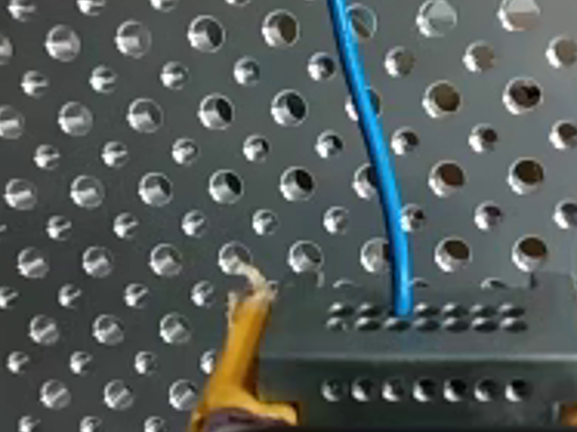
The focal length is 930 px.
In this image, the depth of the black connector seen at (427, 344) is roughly 4.3 inches.
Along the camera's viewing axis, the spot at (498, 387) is 4.2 inches out.
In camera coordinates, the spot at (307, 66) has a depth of 9.3 inches.
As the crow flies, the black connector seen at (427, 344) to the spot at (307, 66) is 5.4 inches.
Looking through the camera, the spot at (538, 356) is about 4.2 inches away.
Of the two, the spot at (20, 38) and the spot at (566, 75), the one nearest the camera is the spot at (566, 75).
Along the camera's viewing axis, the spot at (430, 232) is 9.3 inches out.
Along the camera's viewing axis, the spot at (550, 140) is 8.7 inches out.
